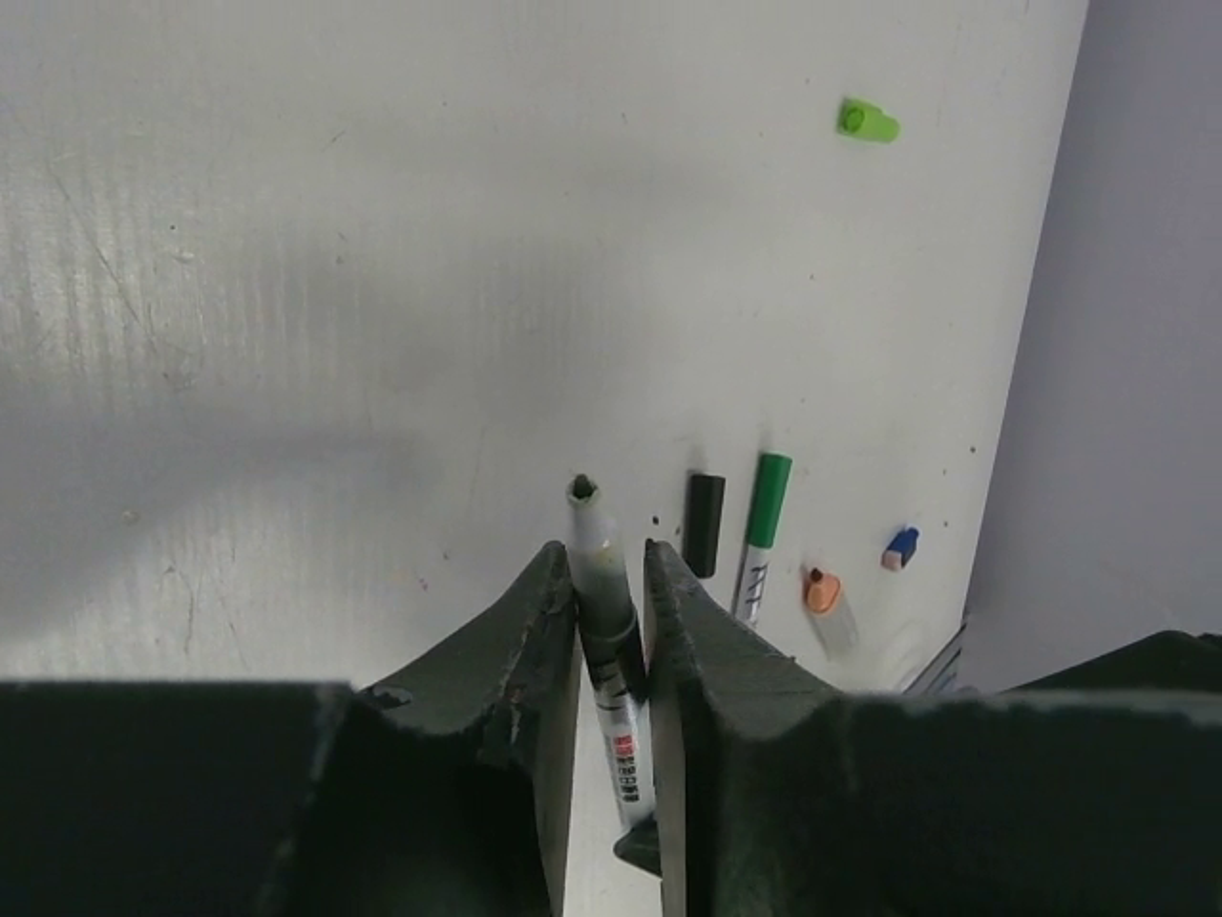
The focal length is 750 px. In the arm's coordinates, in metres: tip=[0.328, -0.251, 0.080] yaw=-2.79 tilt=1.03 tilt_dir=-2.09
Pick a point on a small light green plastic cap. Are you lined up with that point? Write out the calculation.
Small light green plastic cap: at (863, 123)
Going straight down, the gripper lands at: (416, 492)
Error right in the image ~ 0.221 m
Error up in the image ~ 0.109 m
Image right, in the arm's axes = (cos(yaw), sin(yaw)) = (cos(-2.79), sin(-2.79)) = (-0.939, -0.344)
Image up, in the arm's axes = (-sin(yaw), cos(yaw)) = (0.344, -0.939)
Move = error right * image right + error up * image up = 0.221 * (-0.939, -0.344) + 0.109 * (0.344, -0.939) = (-0.170, -0.178) m
Target = tip + move = (0.328, -0.251) + (-0.170, -0.178) = (0.158, -0.429) m
Length of the move = sqrt((-0.170)**2 + (-0.178)**2) = 0.246 m
Lined up (within 0.02 m)? 0.246 >= 0.02, so no
